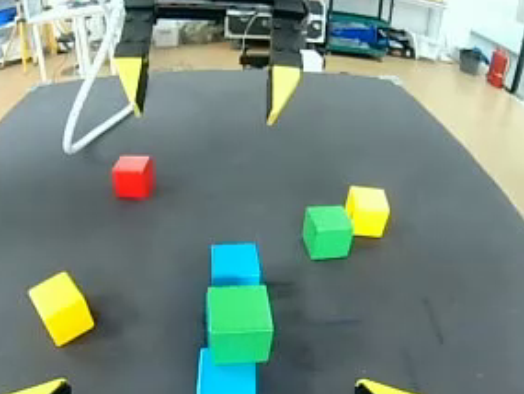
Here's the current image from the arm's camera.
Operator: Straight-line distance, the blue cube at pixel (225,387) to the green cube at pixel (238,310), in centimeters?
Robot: My estimate is 4.1 cm.
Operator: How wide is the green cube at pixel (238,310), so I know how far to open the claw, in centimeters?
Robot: Looks like 3.0 cm.
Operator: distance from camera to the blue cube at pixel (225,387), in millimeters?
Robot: The camera is 187 mm from the blue cube at pixel (225,387).
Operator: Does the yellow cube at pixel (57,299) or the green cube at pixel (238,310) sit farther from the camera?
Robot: It would be the yellow cube.
